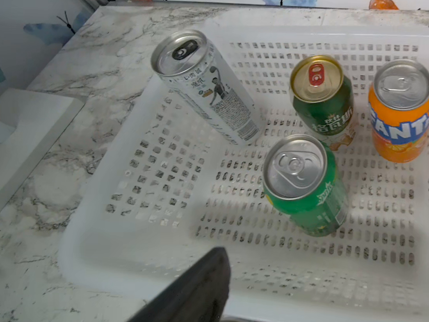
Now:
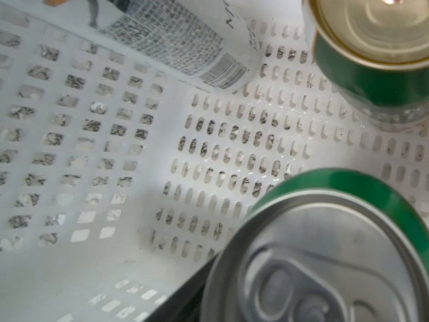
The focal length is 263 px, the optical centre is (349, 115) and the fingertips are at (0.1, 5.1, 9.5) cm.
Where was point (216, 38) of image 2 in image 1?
[248, 112]
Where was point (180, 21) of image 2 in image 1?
[237, 103]
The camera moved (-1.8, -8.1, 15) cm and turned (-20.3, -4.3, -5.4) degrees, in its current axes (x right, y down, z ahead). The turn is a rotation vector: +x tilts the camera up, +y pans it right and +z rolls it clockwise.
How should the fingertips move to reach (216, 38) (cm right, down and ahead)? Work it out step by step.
Same point in image 1: (248, 112)
Lens distortion: small
With the camera's turn undone = (248, 112) rotated by (20.3, 4.3, 5.4) degrees = (269, 6)
Shift in x = 269 − 216 = 53 px
Pixels from centre = 269 − 349 = -80 px
Depth = (focal length × move right − pixels from centre × move ahead) ÷ shift = (263 × (-1.8) − (-80) × 15) ÷ 53 = (-473.4 − (-1200)) ÷ 53 = 726.6 ÷ 53 = 13.7 cm
Right of the camera ≈ -6.9 cm
Down from the camera ≈ -3.7 cm
Offset = (right, down, depth) − fingertips = (-6.9, -3.7, 13.7) − (0.1, 5.1, 9.5) = (-7.0, -8.8, 4.2) cm
Between the fingers? no
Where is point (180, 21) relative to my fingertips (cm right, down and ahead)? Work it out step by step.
Same point in image 1: (237, 103)
Lens distortion: small
With the camera's turn undone = (237, 103) rotated by (20.3, 4.3, 5.4) degrees = (257, -5)
Shift in x = 257 − 180 = 77 px
Pixels from centre = 257 − 349 = -92 px
Depth = (focal length × move right − pixels from centre × move ahead) ÷ shift = (263 × (-1.8) − (-92) × 15) ÷ 77 = (-473.4 − (-1380)) ÷ 77 = 906.6 ÷ 77 = 11.8 cm
Right of the camera ≈ -7.6 cm
Down from the camera ≈ -3.9 cm
Offset = (right, down, depth) − fingertips = (-7.6, -3.9, 11.8) − (0.1, 5.1, 9.5) = (-7.7, -9.0, 2.3) cm
Between the fingers? no
